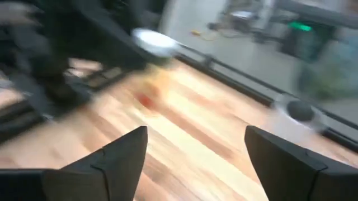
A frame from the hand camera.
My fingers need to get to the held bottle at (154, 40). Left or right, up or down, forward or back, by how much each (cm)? 3.0 cm left; 5.1 cm up; 4.9 cm forward
